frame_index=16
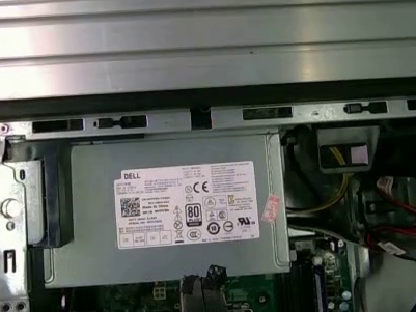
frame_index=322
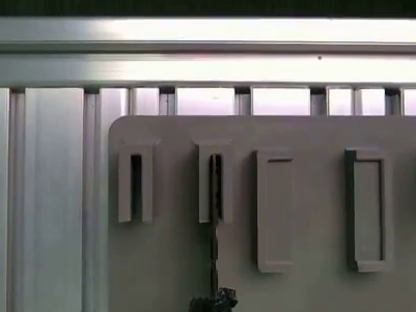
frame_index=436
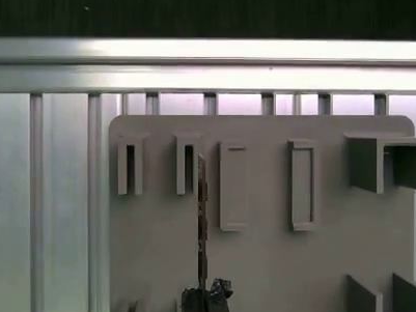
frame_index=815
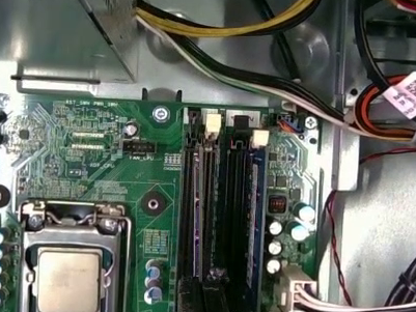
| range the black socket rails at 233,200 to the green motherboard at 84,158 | 0.07 m. |
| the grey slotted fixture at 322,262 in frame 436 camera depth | 0.29 m. |
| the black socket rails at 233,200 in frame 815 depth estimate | 0.19 m. |
